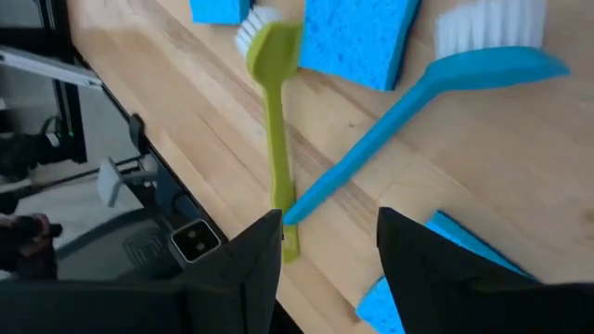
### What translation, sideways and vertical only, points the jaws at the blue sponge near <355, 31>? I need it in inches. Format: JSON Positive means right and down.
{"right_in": 0.7, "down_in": -2.7}

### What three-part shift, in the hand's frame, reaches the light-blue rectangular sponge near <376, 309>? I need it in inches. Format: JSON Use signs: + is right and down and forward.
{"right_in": 1.7, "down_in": 4.1, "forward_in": 2.3}

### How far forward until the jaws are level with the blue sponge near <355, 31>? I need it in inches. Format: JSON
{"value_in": 2.7}

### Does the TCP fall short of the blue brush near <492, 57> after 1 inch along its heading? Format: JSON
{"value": false}

